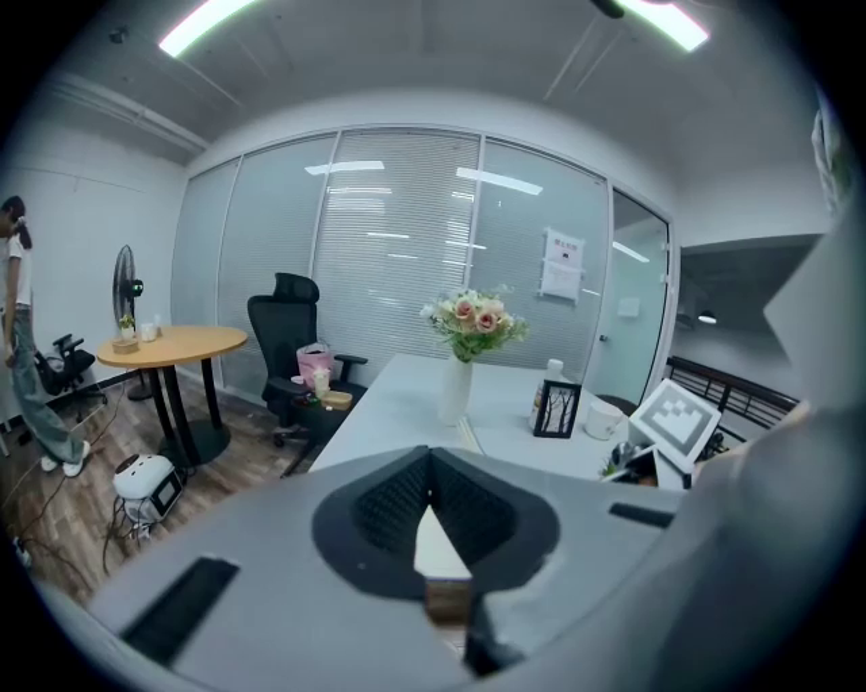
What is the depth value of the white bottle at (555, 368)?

49.6 cm from the camera.

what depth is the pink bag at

110.3 cm or so.

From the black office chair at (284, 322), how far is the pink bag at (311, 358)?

Around 27.3 cm.

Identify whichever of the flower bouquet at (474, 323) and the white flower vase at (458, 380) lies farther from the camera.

The white flower vase is deeper.

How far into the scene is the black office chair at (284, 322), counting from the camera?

Approximately 104.7 cm.

